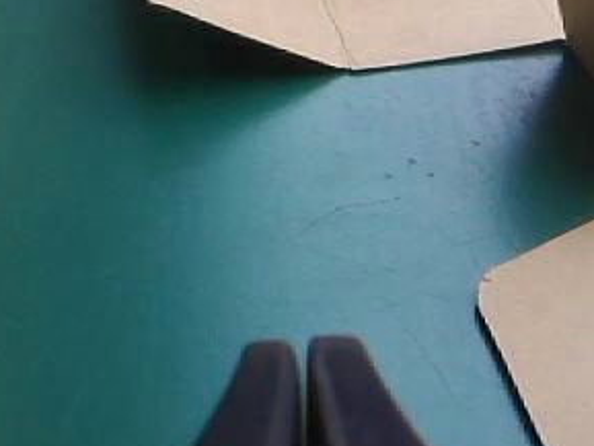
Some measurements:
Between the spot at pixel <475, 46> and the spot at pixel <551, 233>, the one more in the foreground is the spot at pixel <551, 233>.
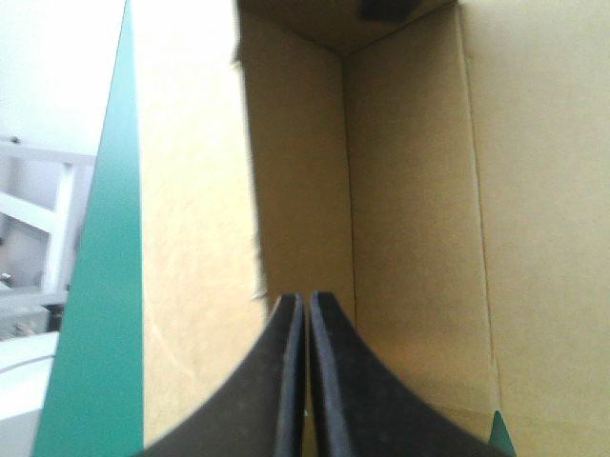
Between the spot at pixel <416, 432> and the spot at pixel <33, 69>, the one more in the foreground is the spot at pixel <416, 432>.
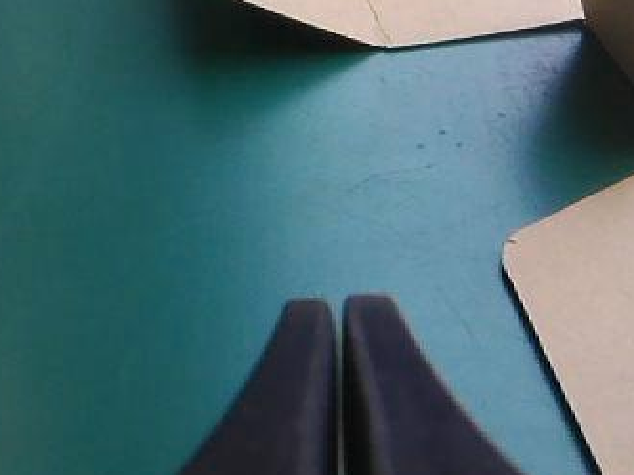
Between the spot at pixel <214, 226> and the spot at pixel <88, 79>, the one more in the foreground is the spot at pixel <214, 226>.
